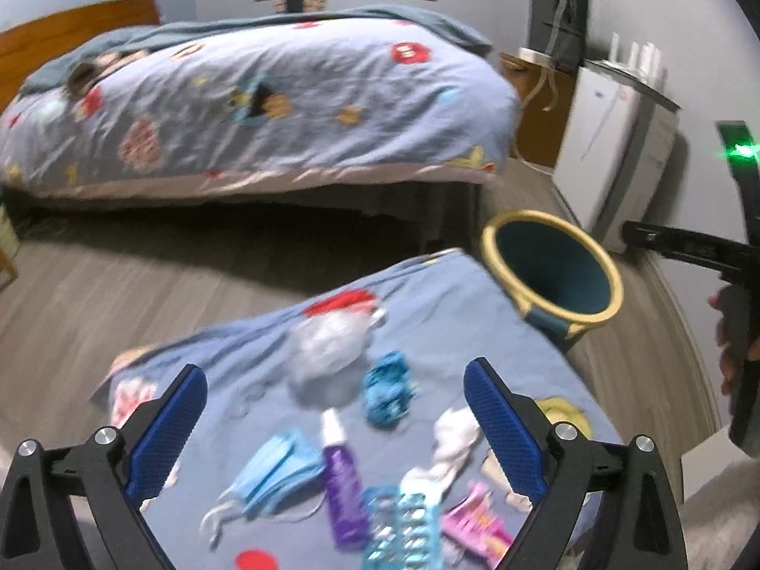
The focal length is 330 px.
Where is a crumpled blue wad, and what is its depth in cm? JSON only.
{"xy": [387, 394], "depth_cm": 29.0}
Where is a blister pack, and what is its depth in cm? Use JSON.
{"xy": [403, 537], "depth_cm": 20.1}
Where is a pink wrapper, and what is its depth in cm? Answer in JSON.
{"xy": [477, 526], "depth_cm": 20.1}
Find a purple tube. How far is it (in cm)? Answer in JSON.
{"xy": [345, 484], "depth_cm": 23.0}
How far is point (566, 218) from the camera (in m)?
0.980
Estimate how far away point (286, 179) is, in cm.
60.6
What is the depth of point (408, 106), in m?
0.489
